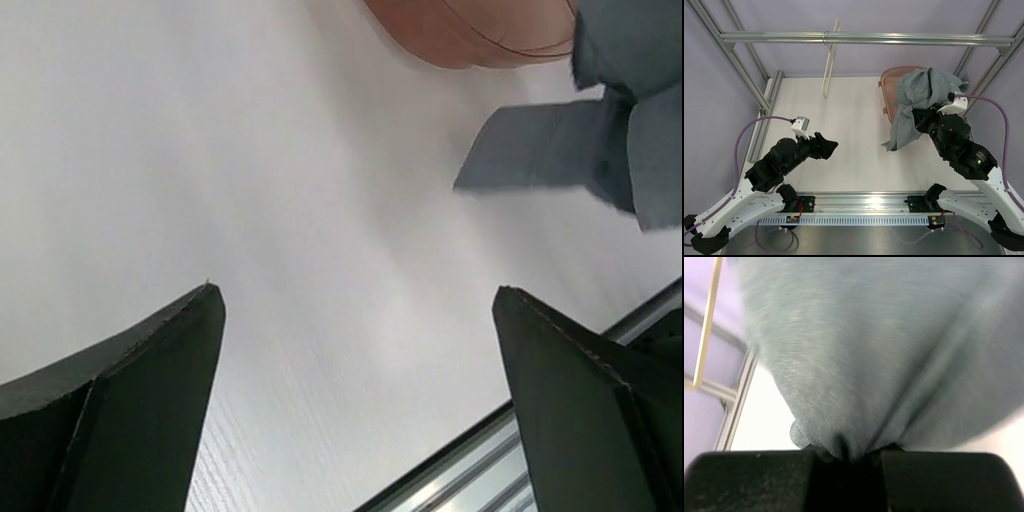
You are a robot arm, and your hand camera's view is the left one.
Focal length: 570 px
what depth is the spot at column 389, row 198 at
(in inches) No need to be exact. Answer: 19 in
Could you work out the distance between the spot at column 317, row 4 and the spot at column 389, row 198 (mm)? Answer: 192 mm
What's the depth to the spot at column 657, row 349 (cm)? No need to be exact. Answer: 53 cm
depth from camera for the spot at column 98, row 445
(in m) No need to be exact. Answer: 0.08 m
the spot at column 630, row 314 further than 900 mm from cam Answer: no
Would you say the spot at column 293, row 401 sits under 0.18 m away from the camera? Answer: no
